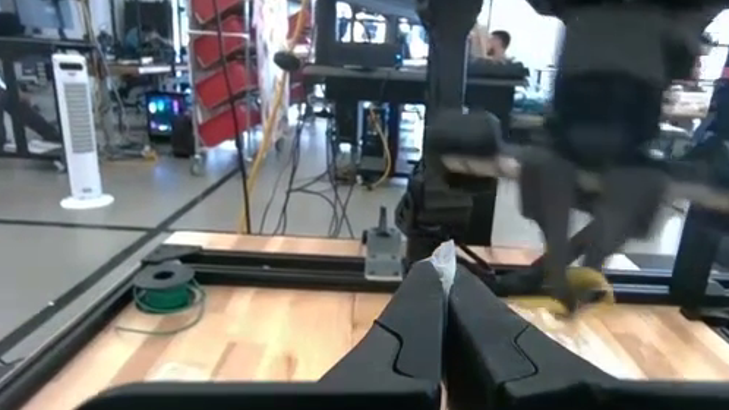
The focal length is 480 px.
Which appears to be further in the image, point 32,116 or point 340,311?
point 32,116

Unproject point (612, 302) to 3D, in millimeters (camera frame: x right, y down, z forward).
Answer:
(315, 123, 579)

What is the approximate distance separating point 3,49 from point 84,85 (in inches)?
44.48

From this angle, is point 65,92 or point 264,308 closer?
point 264,308

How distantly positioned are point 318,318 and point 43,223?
297.7 centimetres

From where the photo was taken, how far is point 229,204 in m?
3.398

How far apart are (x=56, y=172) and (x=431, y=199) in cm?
422.6

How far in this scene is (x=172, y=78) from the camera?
4.472 metres

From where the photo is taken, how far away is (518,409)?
0.054m

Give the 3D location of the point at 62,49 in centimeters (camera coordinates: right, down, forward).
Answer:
(-230.0, -118.9, 374.3)

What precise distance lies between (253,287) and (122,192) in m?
3.319

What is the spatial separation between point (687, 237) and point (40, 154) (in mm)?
4490

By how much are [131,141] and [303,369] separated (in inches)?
176.67

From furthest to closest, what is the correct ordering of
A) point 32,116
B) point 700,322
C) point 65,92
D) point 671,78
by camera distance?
point 32,116, point 65,92, point 700,322, point 671,78

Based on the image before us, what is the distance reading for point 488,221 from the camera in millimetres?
990

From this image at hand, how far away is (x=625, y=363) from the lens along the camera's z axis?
498 mm

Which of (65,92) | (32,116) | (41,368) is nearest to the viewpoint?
(41,368)

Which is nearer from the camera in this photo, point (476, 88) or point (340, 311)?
point (340, 311)

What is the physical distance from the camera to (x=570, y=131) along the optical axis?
0.245m

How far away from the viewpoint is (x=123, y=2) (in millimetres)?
4476

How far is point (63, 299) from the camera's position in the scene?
207.0 cm

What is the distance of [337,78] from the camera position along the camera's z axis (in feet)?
3.224

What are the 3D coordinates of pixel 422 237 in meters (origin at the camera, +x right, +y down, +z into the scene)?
(0.077, 0.044, 0.623)
